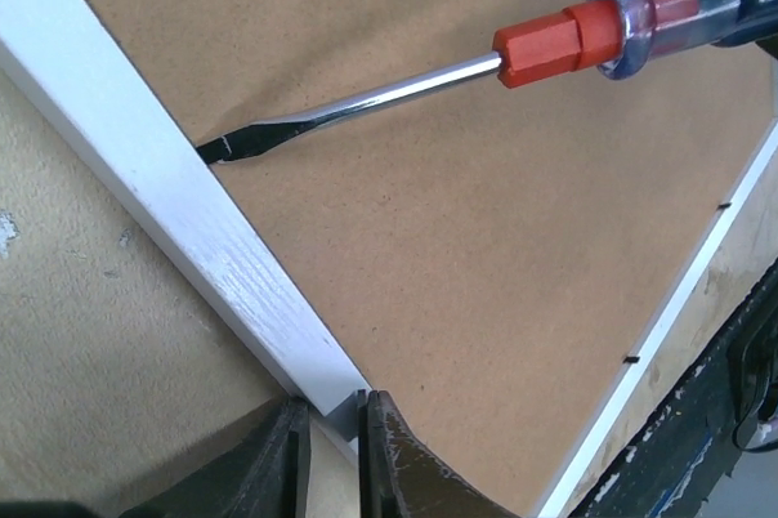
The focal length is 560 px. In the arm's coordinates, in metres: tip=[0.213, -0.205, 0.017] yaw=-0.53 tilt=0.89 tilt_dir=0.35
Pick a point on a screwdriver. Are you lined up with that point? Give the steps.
Screwdriver: pixel (557, 43)
Where the gripper would land, going straight down: (335, 404)
Gap right in the image ~ 0.017 m
Gap up in the image ~ 0.083 m
Image right, in the arm's axes = (cos(yaw), sin(yaw)) = (cos(-0.53), sin(-0.53)) = (0.863, -0.506)
Image up, in the arm's axes = (-sin(yaw), cos(yaw)) = (0.506, 0.863)
Move = gap right * image right + gap up * image up = 0.017 * (0.863, -0.506) + 0.083 * (0.506, 0.863) = (0.057, 0.063) m
Goal = tip + move = (0.213, -0.205) + (0.057, 0.063) = (0.270, -0.142) m
Length of the move = sqrt(0.057**2 + 0.063**2) = 0.085 m
Lined up (within 0.02 m)? 0.085 >= 0.02, so no
